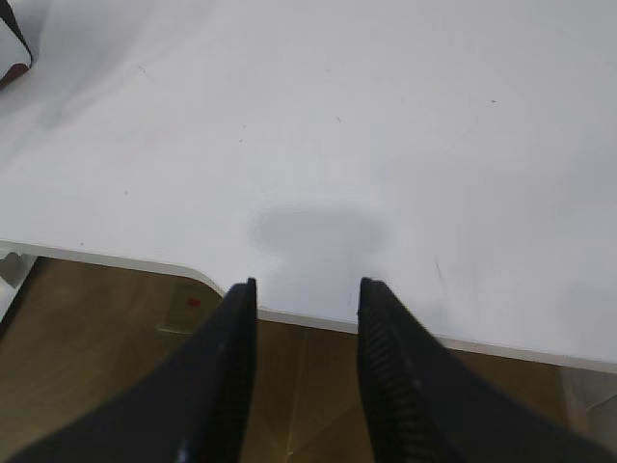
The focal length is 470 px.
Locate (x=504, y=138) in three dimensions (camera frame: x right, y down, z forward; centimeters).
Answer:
(17.8, -6.9, 43.6)

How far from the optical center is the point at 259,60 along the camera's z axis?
0.492 metres

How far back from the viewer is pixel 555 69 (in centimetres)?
49.5

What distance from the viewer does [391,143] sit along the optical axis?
1.407ft

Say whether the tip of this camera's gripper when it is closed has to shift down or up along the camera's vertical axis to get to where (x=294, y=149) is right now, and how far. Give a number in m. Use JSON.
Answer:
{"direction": "up", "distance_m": 0.083}

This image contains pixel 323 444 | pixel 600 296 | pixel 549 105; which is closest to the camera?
pixel 600 296

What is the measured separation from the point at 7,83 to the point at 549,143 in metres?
0.514

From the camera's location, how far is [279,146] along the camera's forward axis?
1.387 feet

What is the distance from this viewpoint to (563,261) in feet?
1.188

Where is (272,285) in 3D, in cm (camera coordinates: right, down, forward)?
(-2.8, 5.2, 34.3)

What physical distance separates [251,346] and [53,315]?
127.3cm

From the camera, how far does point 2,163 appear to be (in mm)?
401

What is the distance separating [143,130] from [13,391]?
96.0 cm

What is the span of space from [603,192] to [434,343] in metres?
0.387

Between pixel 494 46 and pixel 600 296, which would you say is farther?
pixel 494 46

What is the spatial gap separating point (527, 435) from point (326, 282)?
0.940 ft

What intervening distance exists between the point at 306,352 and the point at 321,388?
89 millimetres

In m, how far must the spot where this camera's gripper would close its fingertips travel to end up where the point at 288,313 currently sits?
0.215

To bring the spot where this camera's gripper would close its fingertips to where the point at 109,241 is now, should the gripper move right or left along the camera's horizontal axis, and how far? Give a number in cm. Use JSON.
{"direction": "left", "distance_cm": 15.1}

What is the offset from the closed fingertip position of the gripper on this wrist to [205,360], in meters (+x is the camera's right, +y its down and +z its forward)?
(-0.017, 0.000, -0.039)

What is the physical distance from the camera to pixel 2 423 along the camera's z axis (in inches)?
40.78

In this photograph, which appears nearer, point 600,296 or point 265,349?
point 600,296

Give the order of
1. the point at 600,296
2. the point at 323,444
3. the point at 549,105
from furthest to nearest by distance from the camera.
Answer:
the point at 323,444 → the point at 549,105 → the point at 600,296

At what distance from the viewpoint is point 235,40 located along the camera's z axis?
0.509 m

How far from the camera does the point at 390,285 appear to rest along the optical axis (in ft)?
1.136

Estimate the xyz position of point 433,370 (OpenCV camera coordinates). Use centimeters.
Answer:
(2.0, 2.6, 7.9)
